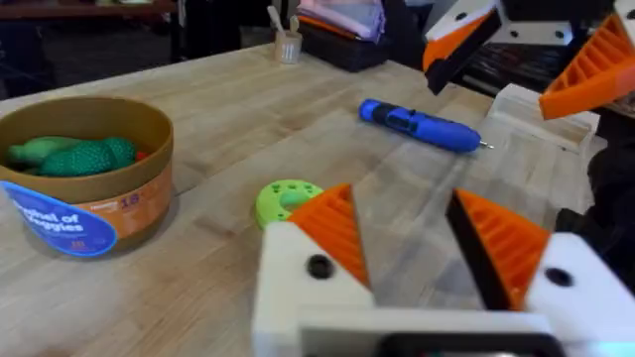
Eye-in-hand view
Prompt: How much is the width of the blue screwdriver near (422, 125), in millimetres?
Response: Approximately 48 mm

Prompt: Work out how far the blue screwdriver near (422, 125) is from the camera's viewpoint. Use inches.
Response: Approximately 23.9 in

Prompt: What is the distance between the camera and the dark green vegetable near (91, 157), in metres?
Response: Approximately 0.284 m

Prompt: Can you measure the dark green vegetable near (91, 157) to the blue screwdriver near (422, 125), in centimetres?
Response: Approximately 48.5 cm

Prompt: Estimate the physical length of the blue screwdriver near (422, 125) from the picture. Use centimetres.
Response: Approximately 21.2 cm

